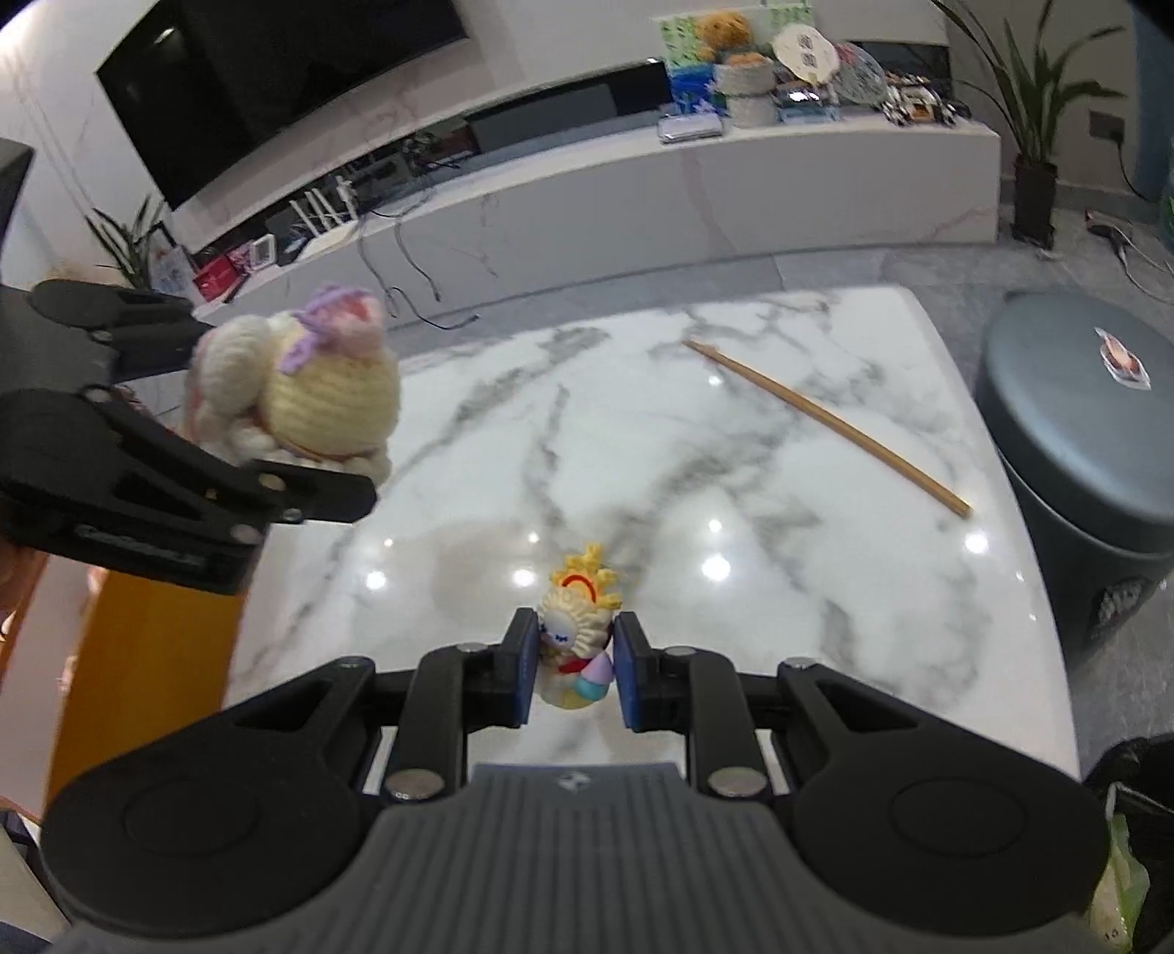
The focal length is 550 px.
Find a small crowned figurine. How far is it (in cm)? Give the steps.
Pixel: (577, 610)
Opposite edges: (579, 555), (579, 707)
Span in the image = 707 - 555 = 152 px
Physical span ≈ 4.2 cm
Depth = focal length · physical span / span in the image = 550 · 4.2 / 152 = 15.2 cm
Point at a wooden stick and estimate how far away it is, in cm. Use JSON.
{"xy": [739, 369], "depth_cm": 33.9}
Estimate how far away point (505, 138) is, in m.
1.270
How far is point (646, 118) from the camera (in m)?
1.178
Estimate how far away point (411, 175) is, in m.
1.332
